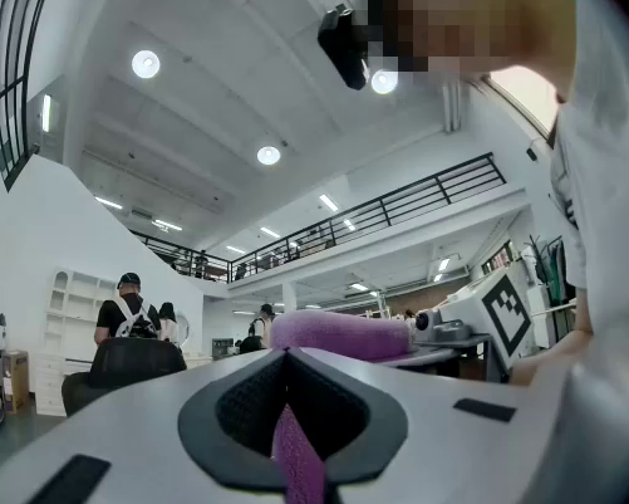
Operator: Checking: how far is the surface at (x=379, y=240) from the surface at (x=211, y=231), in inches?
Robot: My estimate is 250.1 in.
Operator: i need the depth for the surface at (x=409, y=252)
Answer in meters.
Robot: It's roughly 3.612 m from the lens.
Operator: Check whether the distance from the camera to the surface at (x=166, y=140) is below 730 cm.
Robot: yes
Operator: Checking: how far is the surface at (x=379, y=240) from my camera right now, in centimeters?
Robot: About 344.4 cm from the camera.
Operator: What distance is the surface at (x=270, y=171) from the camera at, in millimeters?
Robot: I'd say 5605 mm.
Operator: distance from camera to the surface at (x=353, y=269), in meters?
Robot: It's roughly 4.159 m from the lens.
